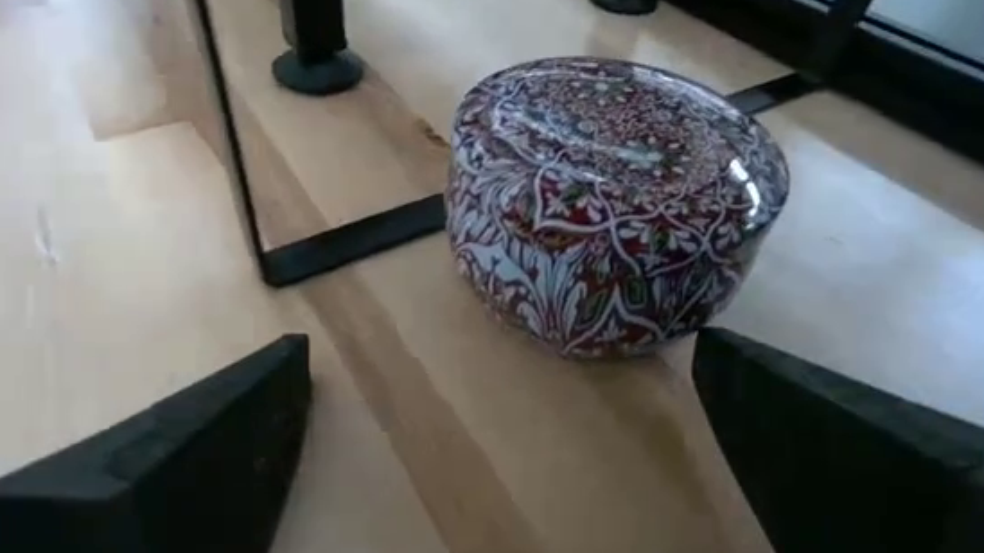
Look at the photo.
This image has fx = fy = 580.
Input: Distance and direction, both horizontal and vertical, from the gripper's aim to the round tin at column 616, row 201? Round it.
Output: right by 0.02m, up by 0.03m
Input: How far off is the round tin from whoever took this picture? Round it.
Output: 0.09m
